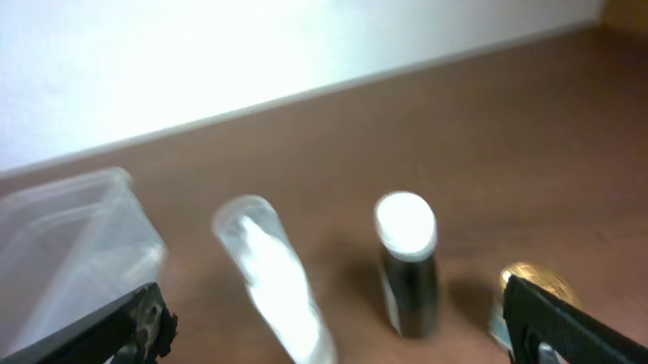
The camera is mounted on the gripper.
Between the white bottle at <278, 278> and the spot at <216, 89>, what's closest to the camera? The white bottle at <278, 278>
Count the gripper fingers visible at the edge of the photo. There are two gripper fingers visible.
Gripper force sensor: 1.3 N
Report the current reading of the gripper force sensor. 1.3 N
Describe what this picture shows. A blurry view past two dark gripper fingers shows a brown surface with a clear plastic container, a clear and white cylindrical object, a dark cylinder with a white top, and a small object with a gold-coloured top.
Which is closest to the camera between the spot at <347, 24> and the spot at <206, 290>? The spot at <206, 290>
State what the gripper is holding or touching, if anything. The gripper doesn't appear to be holding anything.
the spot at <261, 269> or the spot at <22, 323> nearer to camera The spot at <261, 269>
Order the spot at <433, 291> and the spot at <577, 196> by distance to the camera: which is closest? The spot at <433, 291>
